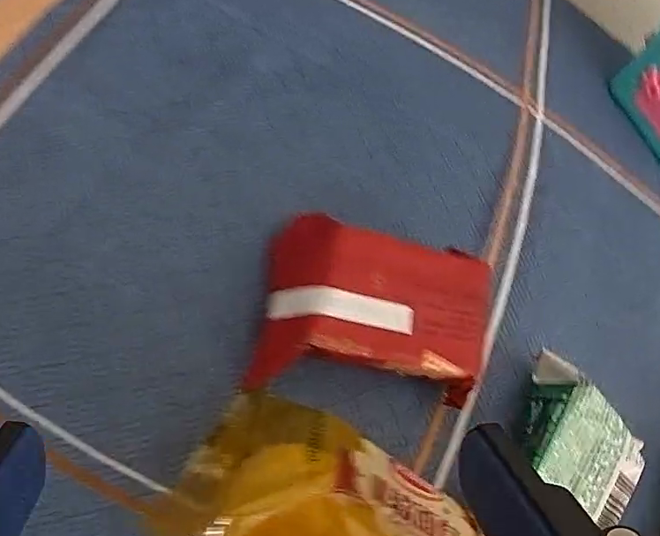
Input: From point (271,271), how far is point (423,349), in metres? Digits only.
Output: 0.055
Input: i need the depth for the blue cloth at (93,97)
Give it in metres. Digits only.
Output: 0.182
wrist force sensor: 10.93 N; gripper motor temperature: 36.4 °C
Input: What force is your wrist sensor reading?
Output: 10.93 N
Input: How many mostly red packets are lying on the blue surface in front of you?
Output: Just one
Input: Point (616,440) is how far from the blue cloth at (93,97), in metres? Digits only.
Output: 0.234
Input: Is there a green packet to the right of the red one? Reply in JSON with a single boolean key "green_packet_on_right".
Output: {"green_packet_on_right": true}
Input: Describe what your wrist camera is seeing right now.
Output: I'm looking down at a blue fabric surface crossed by white and orange-brown lines. A red packet with a white strip lies near the middle, with a shiny yellow packet below it and a green packet with a barcode to the right. Dark gripper fingers show at the lower edges, and part of a teal object with a pink shape on it is at the upper right.
